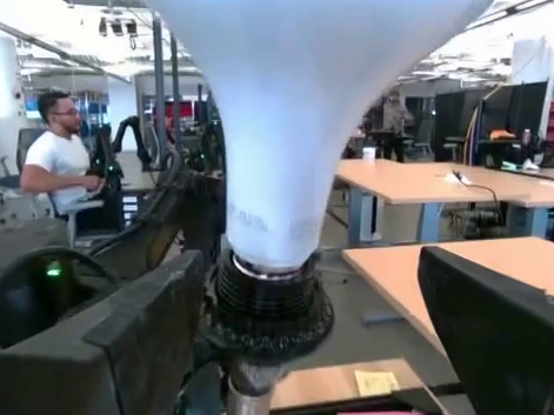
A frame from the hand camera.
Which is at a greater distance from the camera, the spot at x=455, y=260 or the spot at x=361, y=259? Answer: The spot at x=361, y=259, I'd say.
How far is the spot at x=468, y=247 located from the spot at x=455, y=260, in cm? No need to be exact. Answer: I'd say 127 cm.
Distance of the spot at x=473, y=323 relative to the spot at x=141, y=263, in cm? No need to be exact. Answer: Best guess: 31 cm.
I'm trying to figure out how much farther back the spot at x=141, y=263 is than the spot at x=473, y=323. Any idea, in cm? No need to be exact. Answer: The gap is 27 cm.
